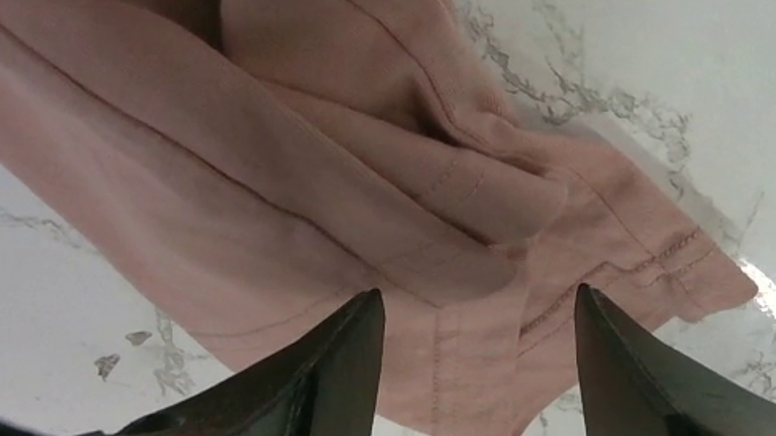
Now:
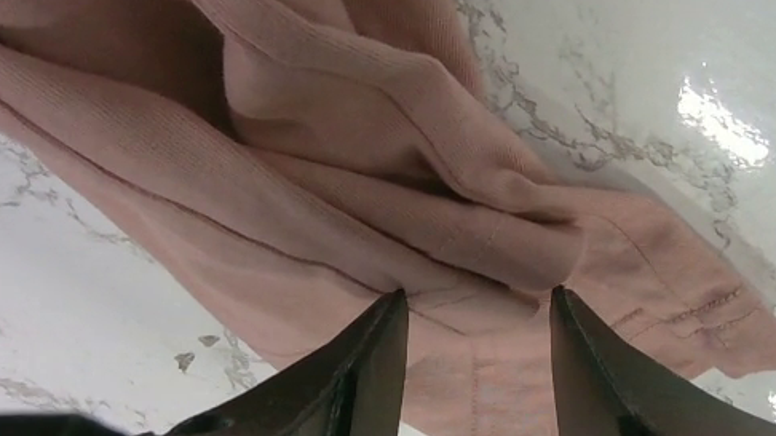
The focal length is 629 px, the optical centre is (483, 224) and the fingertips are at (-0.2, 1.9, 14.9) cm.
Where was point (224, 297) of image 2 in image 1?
[178, 266]
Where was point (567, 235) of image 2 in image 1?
[547, 180]
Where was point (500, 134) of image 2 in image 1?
[486, 76]
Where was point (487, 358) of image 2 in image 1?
[450, 330]
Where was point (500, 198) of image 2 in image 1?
[487, 139]
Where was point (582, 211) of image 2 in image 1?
[554, 161]
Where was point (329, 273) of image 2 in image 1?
[308, 229]
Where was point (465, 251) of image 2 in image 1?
[453, 196]
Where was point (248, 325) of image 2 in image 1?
[197, 303]
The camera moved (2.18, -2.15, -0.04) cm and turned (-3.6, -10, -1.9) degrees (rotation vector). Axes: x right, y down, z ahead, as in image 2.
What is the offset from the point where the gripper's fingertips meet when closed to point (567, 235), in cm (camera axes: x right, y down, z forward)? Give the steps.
In image 1: (547, 180)
Lens distortion: small
Corrected for the turn = (547, 180) rotated by (3.6, 10, 1.9) degrees = (664, 142)
Disparity in x = 664 - 567 = 97 px
Pixels from centre = 664 - 483 = 181 px
Depth = (focal length * move right - pixels from centre * move ahead) / disparity = (629 * 2.18 - 181 * (-0.04)) / 97 = (1371.22 - (-7.24)) / 97 = 1378.46 / 97 = 14.2 cm
Right of the camera = (x - centre x) * depth / focal length = (567 - 483) * 14.2 / 629 = 1.9 cm
Down from the camera = (y - centre y) * depth / focal length = (235 - 224) * 14.2 / 629 = 0.2 cm
Offset = (right, down, depth) - fingertips = (1.9, 0.2, 14.2) - (-0.2, 1.9, 14.9) = (2.1, -1.7, -0.7) cm
Between the fingers? maybe
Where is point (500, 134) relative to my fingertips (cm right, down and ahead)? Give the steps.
In image 1: (486, 76)
Lens distortion: small
Corrected for the turn = (486, 76) rotated by (3.6, 10, 1.9) degrees = (604, 33)
Disparity in x = 604 - 500 = 104 px
Pixels from centre = 604 - 483 = 121 px
Depth = (focal length * move right - pixels from centre * move ahead) / disparity = (629 * 2.18 - 121 * (-0.04)) / 104 = (1371.22 - (-4.84)) / 104 = 1376.06 / 104 = 13.2 cm
Right of the camera = (x - centre x) * depth / focal length = (500 - 483) * 13.2 / 629 = 0.4 cm
Down from the camera = (y - centre y) * depth / focal length = (134 - 224) * 13.2 / 629 = -1.9 cm
Offset = (right, down, depth) - fingertips = (0.4, -1.9, 13.2) - (-0.2, 1.9, 14.9) = (0.6, -3.8, -1.7) cm
Between the fingers? no
